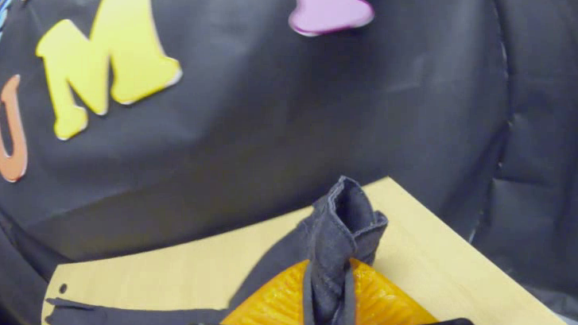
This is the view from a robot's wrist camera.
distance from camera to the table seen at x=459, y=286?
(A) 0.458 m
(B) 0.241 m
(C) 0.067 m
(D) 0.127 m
(B)
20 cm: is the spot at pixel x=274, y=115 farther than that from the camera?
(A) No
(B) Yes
(B)
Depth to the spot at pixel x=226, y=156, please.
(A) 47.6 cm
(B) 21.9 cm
(A)
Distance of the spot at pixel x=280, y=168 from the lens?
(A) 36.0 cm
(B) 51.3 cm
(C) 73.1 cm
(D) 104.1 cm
(B)
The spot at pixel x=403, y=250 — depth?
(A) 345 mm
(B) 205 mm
(A)
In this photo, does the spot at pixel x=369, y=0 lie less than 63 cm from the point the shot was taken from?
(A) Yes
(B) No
(A)
